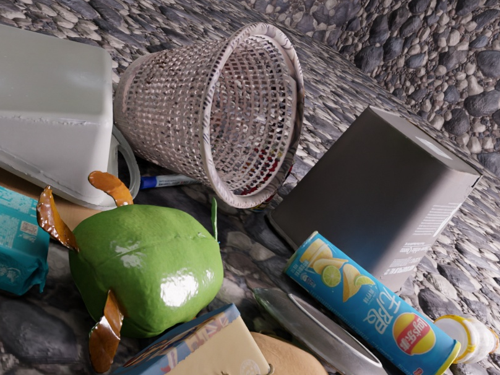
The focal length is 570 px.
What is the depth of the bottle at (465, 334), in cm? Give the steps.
Endpoints: (434, 321), (498, 345)
Physical span ≈ 9.4 cm
Span in the image = √((498 - 434)² + (345 - 321)²) = 68 px
Depth = focal length · physical span / span in the image = 570 · 9.4 / 68 = 78.8 cm
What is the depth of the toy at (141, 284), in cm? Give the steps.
Endpoints: (93, 171), (155, 336)
Physical span ≈ 16.3 cm
Span in the image = √((155 - 93)² + (336 - 171)²) = 176 px
Depth = focal length · physical span / span in the image = 570 · 16.3 / 176 = 52.8 cm
